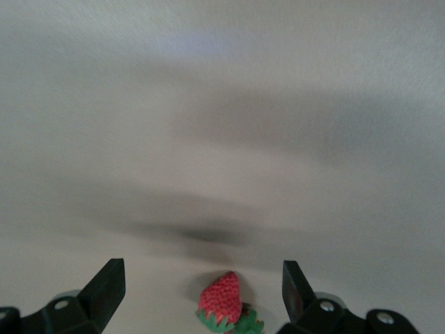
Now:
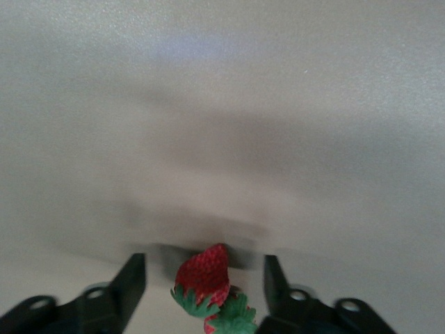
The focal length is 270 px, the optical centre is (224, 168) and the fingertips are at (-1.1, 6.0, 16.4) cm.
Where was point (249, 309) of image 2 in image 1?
[258, 322]
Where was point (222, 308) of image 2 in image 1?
[236, 324]
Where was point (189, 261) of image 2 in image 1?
[208, 290]
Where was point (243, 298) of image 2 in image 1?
[253, 313]
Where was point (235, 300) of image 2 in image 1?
[246, 316]
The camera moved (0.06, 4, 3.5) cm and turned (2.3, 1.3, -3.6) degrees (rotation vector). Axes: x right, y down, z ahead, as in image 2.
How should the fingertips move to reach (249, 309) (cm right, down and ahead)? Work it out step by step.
In image 1: (258, 322)
Lens distortion: small
With the camera's turn undone = (258, 322) rotated by (-2.3, -1.3, 3.6) degrees = (242, 338)
Shift in y = 338 - 309 = 29 px
Pixels from centre = 338 - 168 = 170 px
Depth = (focal length × move down - pixels from centre × move ahead) / shift = (270 × 4 - 170 × 3.5) / 29 = (1080 - 595) / 29 = 485 / 29 = 16.7 cm
Right of the camera = (x - centre x) × depth / focal length = (249 - 224) × 16.7 / 270 = 1.5 cm
Down from the camera = (y - centre y) × depth / focal length = (309 - 168) × 16.7 / 270 = 8.7 cm
Offset = (right, down, depth) - fingertips = (1.5, 8.7, 16.7) - (-1.1, 6.0, 16.4) = (2.6, 2.7, 0.3) cm
Is that point where the fingertips would close? no
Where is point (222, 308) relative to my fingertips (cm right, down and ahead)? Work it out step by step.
In image 1: (236, 324)
Lens distortion: small
With the camera's turn undone = (236, 324) rotated by (-2.3, -1.3, 3.6) degrees = (220, 339)
Shift in y = 339 - 308 = 31 px
Pixels from centre = 339 - 168 = 171 px
Depth = (focal length × move down - pixels from centre × move ahead) / shift = (270 × 4 - 171 × 3.5) / 31 = (1080 - 598.5) / 31 = 481.5 / 31 = 15.5 cm
Right of the camera = (x - centre x) × depth / focal length = (222 - 224) × 15.5 / 270 = -0.1 cm
Down from the camera = (y - centre y) × depth / focal length = (308 - 168) × 15.5 / 270 = 8.0 cm
Offset = (right, down, depth) - fingertips = (-0.1, 8.0, 15.5) - (-1.1, 6.0, 16.4) = (1.0, 2.0, -0.9) cm
Is that point where the fingertips would close? no
